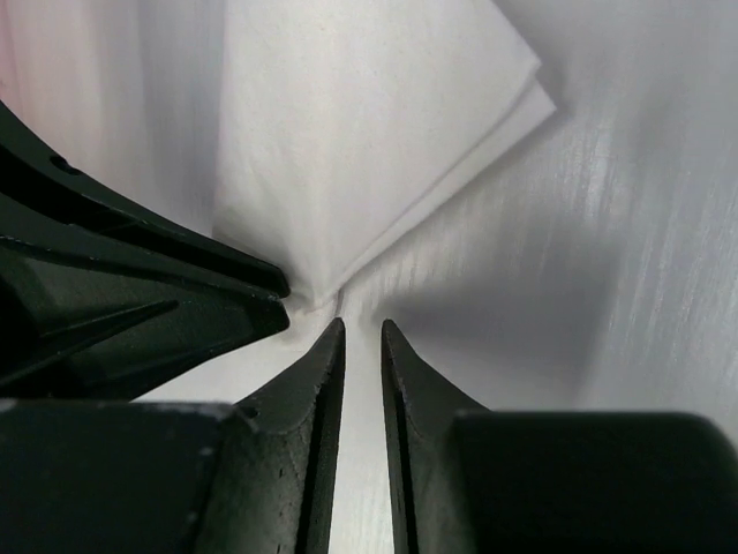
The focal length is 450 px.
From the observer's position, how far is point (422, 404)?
8.1cm

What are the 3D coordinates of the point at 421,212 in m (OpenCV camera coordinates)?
(0.015, -0.019, 0.133)

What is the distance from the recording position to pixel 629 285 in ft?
0.358

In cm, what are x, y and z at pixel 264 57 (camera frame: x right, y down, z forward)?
(-3.5, -7.3, 14.9)

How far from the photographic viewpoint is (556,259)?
0.117m

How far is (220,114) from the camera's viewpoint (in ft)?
0.561

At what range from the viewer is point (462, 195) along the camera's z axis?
5.04 inches

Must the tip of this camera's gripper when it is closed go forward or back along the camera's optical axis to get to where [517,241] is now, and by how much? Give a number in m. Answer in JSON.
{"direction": "back", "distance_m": 0.027}

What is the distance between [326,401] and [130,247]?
7.9cm

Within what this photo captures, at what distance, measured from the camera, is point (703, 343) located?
0.103 m

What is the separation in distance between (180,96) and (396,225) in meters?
0.118

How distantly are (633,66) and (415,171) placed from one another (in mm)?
57

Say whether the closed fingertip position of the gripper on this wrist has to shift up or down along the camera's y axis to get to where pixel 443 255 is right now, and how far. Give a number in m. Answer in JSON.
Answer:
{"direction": "up", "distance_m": 0.024}

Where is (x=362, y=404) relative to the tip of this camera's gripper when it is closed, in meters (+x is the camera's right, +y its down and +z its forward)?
(0.000, 0.028, 0.015)

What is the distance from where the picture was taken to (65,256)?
11.4 cm

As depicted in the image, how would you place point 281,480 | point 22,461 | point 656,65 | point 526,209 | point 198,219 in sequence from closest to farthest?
point 22,461
point 281,480
point 656,65
point 526,209
point 198,219

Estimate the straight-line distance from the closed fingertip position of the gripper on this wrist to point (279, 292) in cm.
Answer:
3.4

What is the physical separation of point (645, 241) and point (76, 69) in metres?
0.269

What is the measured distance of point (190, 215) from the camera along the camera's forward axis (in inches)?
7.85

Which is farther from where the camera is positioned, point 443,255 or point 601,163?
point 443,255

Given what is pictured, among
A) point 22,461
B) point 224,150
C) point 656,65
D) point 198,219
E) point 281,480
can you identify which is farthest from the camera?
point 198,219

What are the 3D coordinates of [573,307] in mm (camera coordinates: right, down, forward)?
(53, 8, 117)

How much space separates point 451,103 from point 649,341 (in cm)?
7.8

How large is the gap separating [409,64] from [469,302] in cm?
6.9

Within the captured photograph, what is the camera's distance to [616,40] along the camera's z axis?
101 mm

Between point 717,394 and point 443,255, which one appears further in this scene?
point 443,255

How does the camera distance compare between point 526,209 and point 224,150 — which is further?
point 224,150
